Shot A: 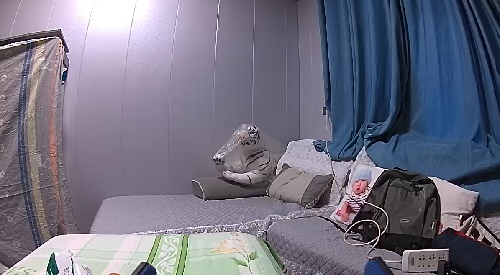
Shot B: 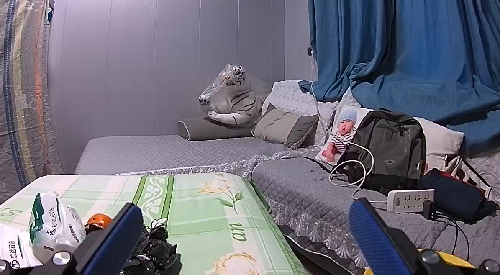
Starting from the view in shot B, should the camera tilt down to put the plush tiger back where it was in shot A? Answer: no
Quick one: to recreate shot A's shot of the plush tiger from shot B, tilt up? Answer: yes
